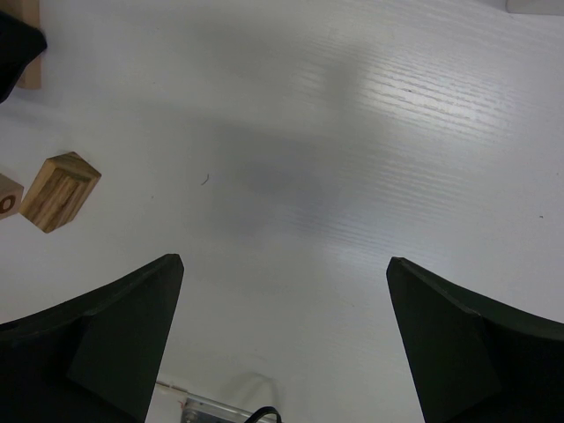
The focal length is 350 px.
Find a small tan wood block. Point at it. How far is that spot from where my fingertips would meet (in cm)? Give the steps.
Where the fingertips would meet: at (281, 266), depth ~ 14.9 cm
Small tan wood block: at (65, 181), depth ~ 26.1 cm
Ahead = object depth - fingertip depth = 26.1 - 14.9 = 11.2 cm
Right of the fingertips ~ -16.7 cm
Down from the fingertips ~ -4.8 cm
Straight-line distance = sqrt(ahead**2 + right**2 + down**2) = sqrt(11.2**2 + (-16.7)**2 + (-4.8)**2) = 20.7 cm
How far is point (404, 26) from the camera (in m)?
0.218
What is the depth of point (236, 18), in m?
0.230
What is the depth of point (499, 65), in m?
0.218
